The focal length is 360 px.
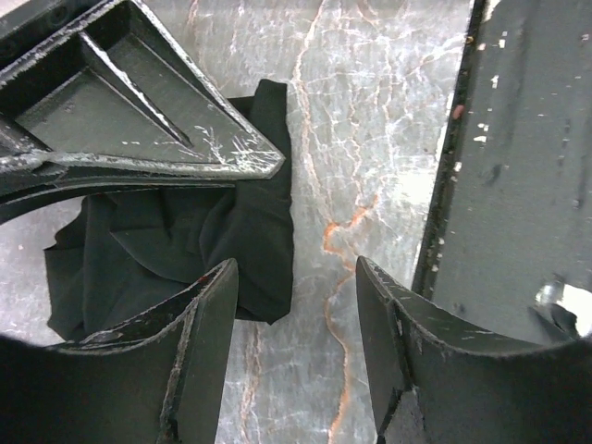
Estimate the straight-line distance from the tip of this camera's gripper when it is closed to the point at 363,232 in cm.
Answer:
3.5

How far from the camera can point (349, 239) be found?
162 mm

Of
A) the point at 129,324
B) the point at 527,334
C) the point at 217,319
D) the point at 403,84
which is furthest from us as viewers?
the point at 403,84

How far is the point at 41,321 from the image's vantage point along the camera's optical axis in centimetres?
20.2

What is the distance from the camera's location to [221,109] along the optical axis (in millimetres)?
143

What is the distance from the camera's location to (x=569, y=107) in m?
0.143

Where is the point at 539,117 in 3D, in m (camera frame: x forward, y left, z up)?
(0.146, -0.097, 0.043)

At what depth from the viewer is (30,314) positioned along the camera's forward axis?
20.4cm

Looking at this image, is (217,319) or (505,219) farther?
(505,219)

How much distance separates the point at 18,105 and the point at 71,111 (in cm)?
1.4

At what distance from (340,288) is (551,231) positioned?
0.087 meters

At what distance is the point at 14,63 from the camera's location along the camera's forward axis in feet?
0.339

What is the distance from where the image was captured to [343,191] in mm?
165

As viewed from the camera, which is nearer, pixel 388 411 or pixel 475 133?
pixel 388 411

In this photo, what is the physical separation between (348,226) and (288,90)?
0.241 ft

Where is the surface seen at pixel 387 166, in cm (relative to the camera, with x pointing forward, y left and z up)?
(16.1, -3.8, 2.5)

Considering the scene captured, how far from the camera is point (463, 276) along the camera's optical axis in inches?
5.82

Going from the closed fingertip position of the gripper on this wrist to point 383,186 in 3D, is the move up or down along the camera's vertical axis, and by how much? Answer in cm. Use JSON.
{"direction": "up", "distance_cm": 3.5}

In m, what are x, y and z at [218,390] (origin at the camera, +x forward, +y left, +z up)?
(0.113, 0.026, -0.052)

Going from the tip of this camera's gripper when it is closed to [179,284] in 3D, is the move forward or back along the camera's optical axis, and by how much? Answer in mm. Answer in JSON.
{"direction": "forward", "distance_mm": 28}

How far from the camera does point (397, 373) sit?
85 millimetres

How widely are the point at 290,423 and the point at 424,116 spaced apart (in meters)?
0.149

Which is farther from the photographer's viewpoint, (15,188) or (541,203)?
(541,203)

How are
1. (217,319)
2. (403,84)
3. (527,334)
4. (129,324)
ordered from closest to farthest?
(129,324), (217,319), (527,334), (403,84)

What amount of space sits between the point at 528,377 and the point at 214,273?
0.336 feet

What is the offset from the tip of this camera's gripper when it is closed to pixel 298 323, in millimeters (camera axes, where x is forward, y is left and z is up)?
(15, 0, -27)

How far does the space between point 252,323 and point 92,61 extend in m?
0.123
